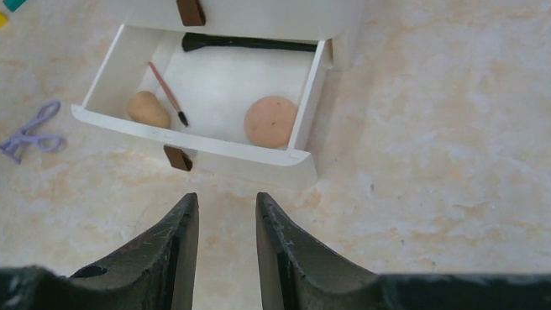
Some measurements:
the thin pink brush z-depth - 45.8 cm
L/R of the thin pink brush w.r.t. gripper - Left
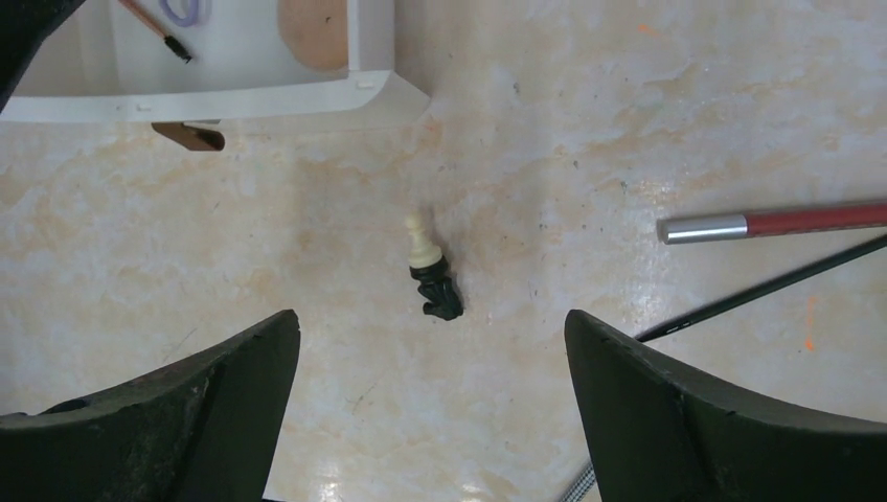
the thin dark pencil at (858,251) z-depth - 23.9 cm
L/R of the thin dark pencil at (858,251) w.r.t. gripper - Right
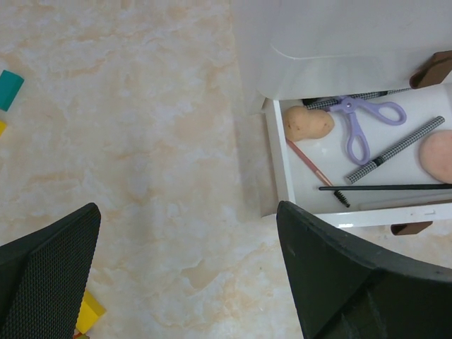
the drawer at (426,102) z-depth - 35.1 cm
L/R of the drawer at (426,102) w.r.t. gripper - Right
